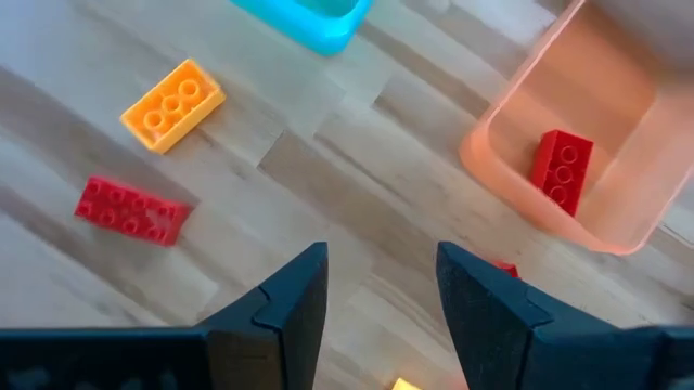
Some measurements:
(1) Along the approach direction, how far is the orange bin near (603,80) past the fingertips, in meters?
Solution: 0.218 meters.
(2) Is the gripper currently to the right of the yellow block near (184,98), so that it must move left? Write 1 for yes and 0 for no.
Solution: 1
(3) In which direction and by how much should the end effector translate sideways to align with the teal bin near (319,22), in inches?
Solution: Left: 1.3 inches.
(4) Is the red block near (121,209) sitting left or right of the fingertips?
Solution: Left.
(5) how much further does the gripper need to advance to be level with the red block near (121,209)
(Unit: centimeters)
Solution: 12.5 centimeters.
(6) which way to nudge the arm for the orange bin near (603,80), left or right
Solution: Right.
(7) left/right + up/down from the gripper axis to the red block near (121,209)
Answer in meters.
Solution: Left: 0.170 meters, down: 0.037 meters.
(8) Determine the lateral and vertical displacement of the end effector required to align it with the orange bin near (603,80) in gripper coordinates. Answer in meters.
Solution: Right: 0.202 meters, up: 0.044 meters.
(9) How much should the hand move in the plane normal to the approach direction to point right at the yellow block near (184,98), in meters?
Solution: Left: 0.130 meters, up: 0.034 meters.
